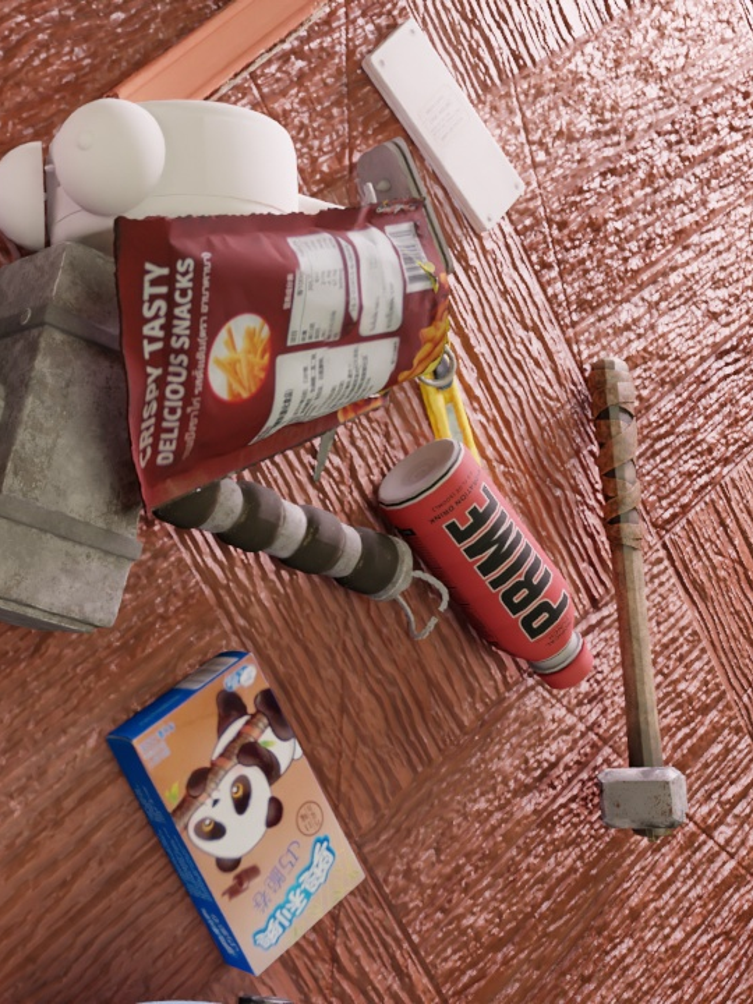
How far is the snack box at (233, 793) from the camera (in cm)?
69.2
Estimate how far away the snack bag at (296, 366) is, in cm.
61.4
